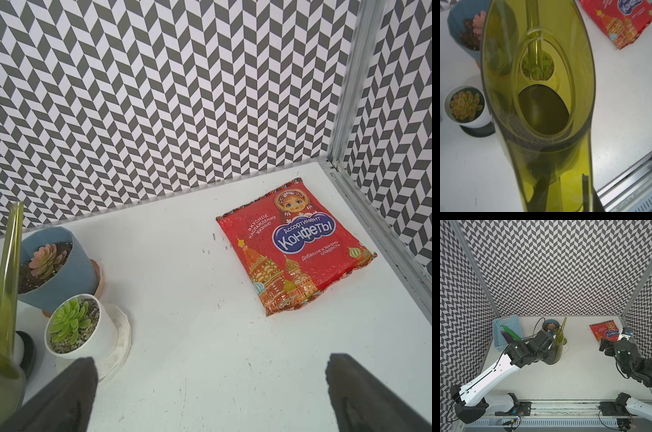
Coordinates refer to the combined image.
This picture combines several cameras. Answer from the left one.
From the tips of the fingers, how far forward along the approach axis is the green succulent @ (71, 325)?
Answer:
20.6 centimeters
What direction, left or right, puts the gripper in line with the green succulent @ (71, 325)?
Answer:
left
